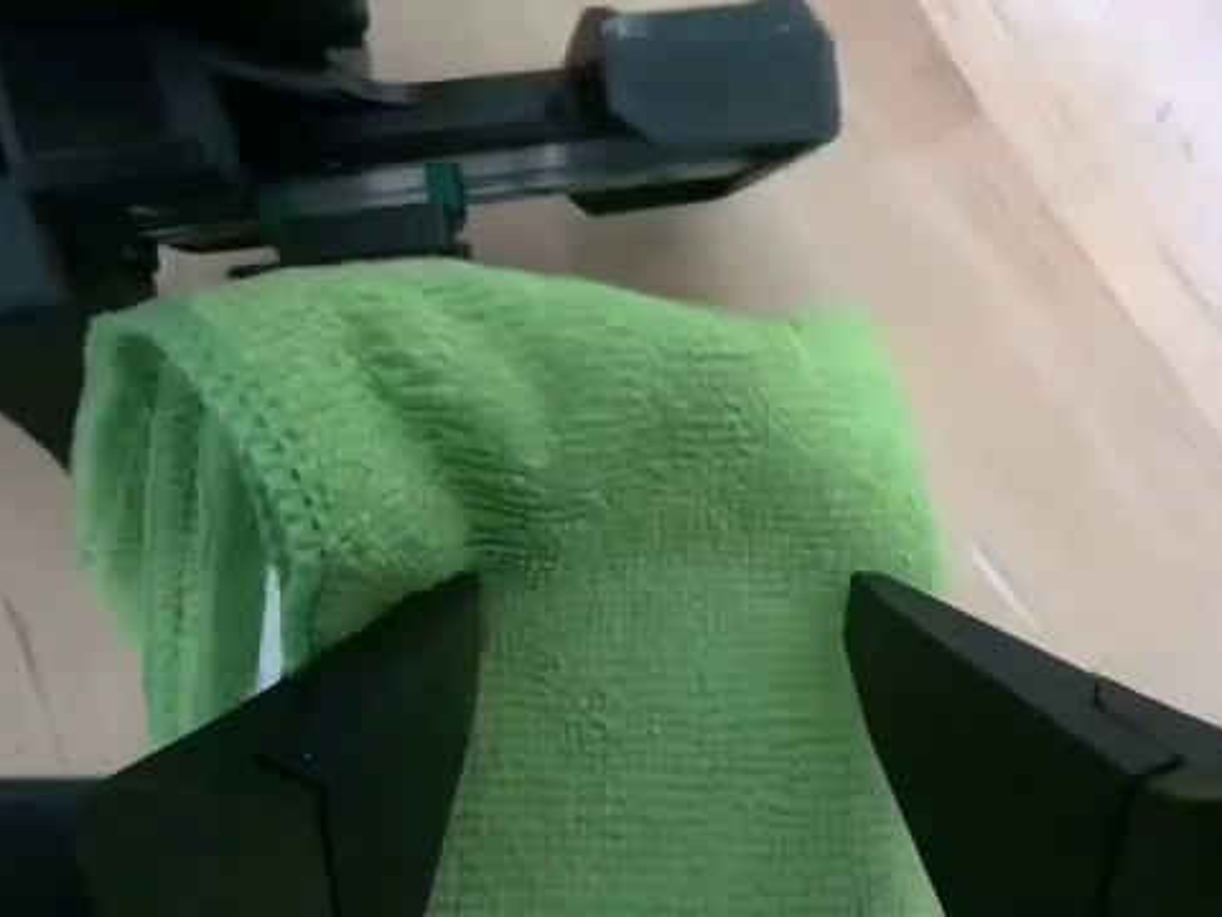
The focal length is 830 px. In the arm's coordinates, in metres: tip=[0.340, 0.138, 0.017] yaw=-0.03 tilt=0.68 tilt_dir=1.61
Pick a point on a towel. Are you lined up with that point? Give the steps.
Towel: pixel (607, 459)
Going straight down, the gripper lands at: (683, 609)
Error right in the image: about -0.011 m
Error up in the image: about 0.018 m
Image right, in the arm's axes = (cos(yaw), sin(yaw)) = (cos(-0.03), sin(-0.03)) = (1.000, -0.030)
Image up, in the arm's axes = (-sin(yaw), cos(yaw)) = (0.030, 1.000)
Move = error right * image right + error up * image up = -0.011 * (1.000, -0.030) + 0.018 * (0.030, 1.000) = (-0.010, 0.018) m
Goal = tip + move = (0.340, 0.138) + (-0.010, 0.018) = (0.330, 0.156) m
Length of the move = sqrt((-0.010)^2 + 0.018^2) = 0.021 m
Lined up (within 0.02 m)? 0.021 >= 0.02, so no
